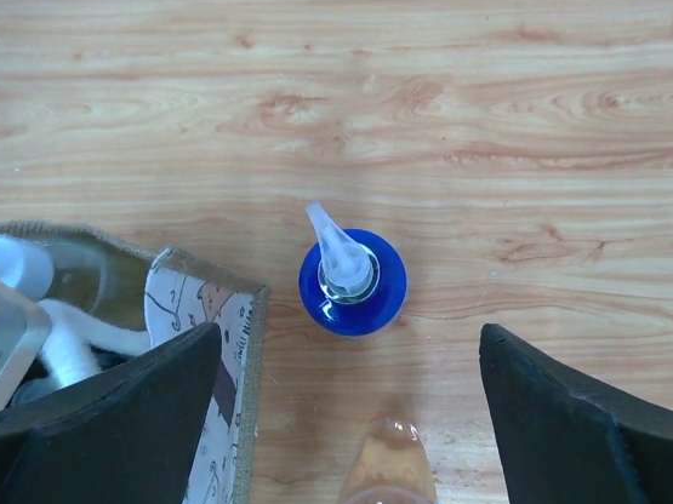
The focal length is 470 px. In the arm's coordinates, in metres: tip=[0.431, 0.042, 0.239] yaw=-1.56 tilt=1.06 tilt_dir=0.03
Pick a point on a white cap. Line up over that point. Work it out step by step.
White cap: at (17, 262)
Going straight down, the gripper lands at: (370, 353)
Gap right in the picture ≈ -0.145 m
Gap up in the picture ≈ 0.033 m
Picture right, in the arm's axes = (cos(yaw), sin(yaw)) = (cos(-1.56), sin(-1.56)) = (0.011, -1.000)
Picture up, in the arm's axes = (-sin(yaw), cos(yaw)) = (1.000, 0.011)
Move = gap right × picture right + gap up × picture up = -0.145 × (0.011, -1.000) + 0.033 × (1.000, 0.011) = (0.031, 0.145) m
New position = tip + move = (0.431, 0.042) + (0.031, 0.145) = (0.462, 0.187) m
Length of the move = √(0.031² + 0.145²) = 0.148 m
Lined up to begin with (within 0.02 m)? 0.148 ≥ 0.02, so no
